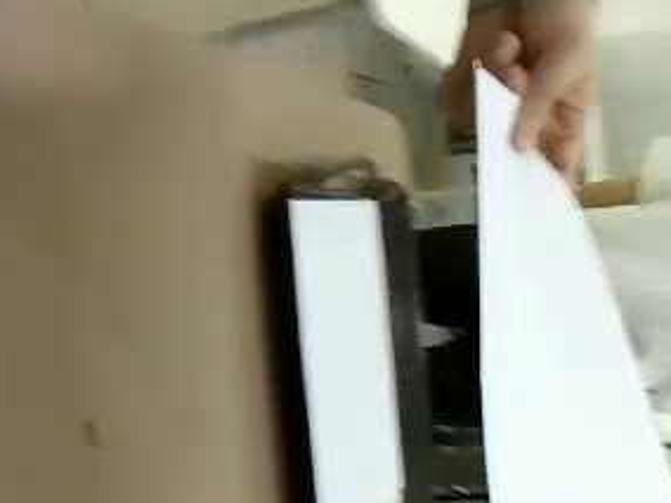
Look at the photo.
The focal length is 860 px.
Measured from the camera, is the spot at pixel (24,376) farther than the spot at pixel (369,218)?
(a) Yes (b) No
(b)
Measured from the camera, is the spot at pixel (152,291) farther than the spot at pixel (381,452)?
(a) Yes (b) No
(b)
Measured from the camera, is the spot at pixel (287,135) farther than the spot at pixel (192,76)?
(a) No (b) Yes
(b)
